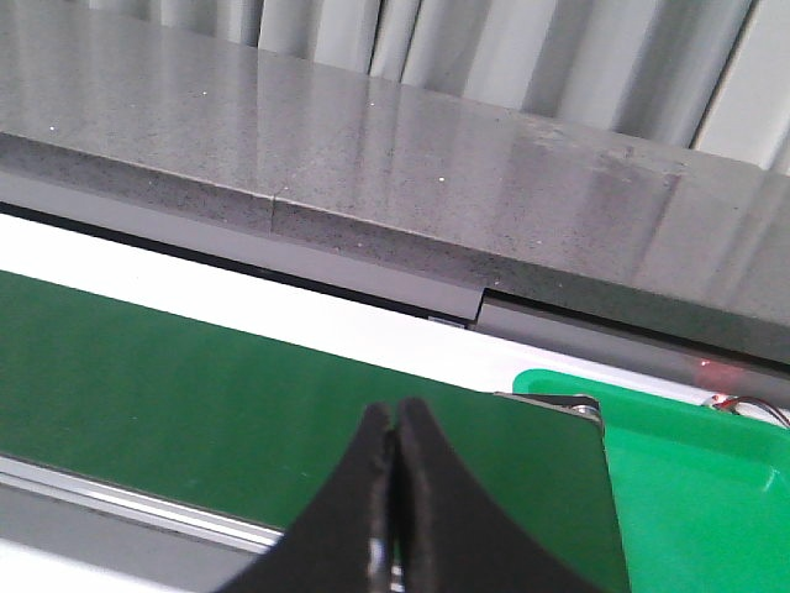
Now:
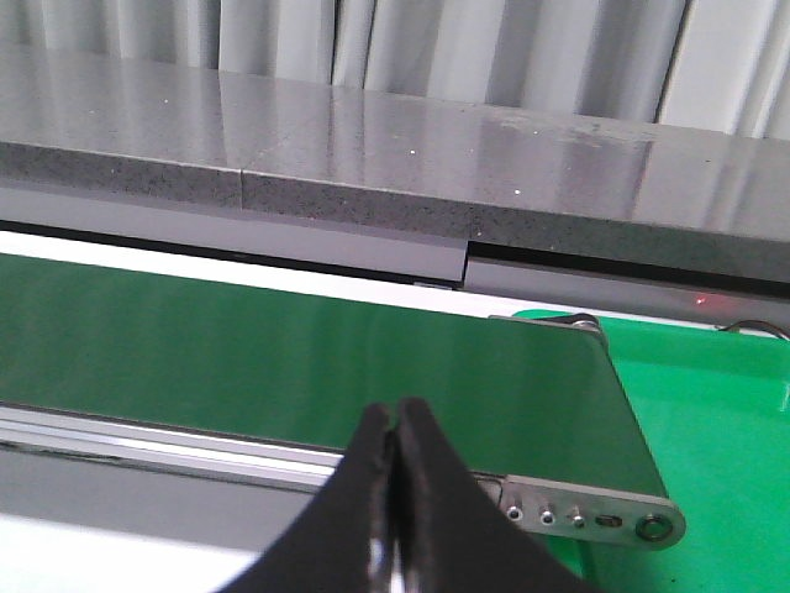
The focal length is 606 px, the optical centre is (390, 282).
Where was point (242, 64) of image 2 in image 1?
[282, 42]
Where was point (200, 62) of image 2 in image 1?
[240, 35]
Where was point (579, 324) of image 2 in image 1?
[580, 409]
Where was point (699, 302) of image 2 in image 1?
[703, 364]
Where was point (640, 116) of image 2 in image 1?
[678, 136]
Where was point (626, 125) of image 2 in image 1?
[660, 150]
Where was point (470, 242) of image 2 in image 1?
[487, 289]
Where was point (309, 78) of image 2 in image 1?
[348, 64]
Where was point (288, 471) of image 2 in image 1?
hidden
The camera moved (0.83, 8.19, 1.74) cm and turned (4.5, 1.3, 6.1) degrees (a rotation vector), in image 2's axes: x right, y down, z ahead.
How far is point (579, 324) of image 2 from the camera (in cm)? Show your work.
In image 1: (580, 409)
Lens distortion: small
Corrected for the turn = (580, 409) rotated by (-4.5, -1.3, -6.1) degrees = (583, 438)
Parallax in y = 438 - 324 = 114 px
Pixels from centre = 438 - 282 = 156 px
Depth = (focal length × move down - pixels from centre × move ahead) / parallax = (606 × 8.19 - 156 × 1.74) / 114 = (4963.14 - 271.44) / 114 = 4691.7 / 114 = 41.2 cm
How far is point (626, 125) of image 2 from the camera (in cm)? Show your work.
In image 1: (660, 150)
Lens distortion: small
Corrected for the turn = (660, 150) rotated by (-4.5, -1.3, -6.1) degrees = (627, 174)
Parallax in y = 174 - 125 = 49 px
Pixels from centre = 174 - 282 = -108 px
Depth = (focal length × move down - pixels from centre × move ahead) / parallax = (606 × 8.19 - (-108) × 1.74) / 49 = (4963.14 - (-187.92)) / 49 = 5151.06 / 49 = 105.1 cm
